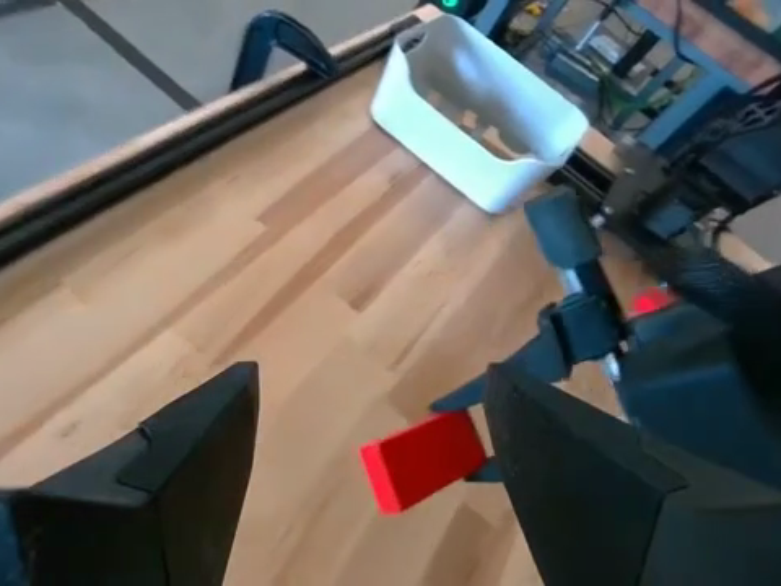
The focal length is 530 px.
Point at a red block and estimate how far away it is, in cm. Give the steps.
Location: (431, 454)
Edges: (410, 428), (437, 491)
Span in the image = √((437 − 410)² + (491 − 428)²) = 69 px
True span ≈ 3.2 cm
Distance = focal length × true span ÷ span in the image = 530 × 3.2 ÷ 69 = 24.6 cm
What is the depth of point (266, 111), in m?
0.488
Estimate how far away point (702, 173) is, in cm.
54.7
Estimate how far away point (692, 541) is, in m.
0.055
